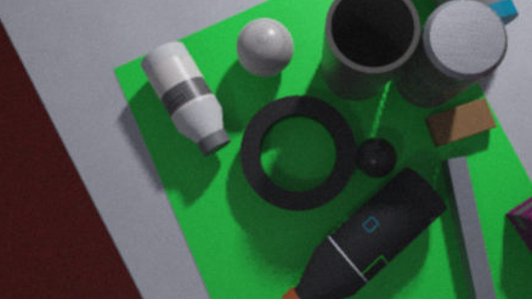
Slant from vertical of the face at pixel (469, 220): 90 deg
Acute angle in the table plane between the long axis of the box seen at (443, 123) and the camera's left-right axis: 18 deg
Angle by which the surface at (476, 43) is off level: 0 deg
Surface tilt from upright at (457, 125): 90 deg
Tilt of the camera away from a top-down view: 7 deg
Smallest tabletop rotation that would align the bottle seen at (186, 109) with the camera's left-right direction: 59 deg
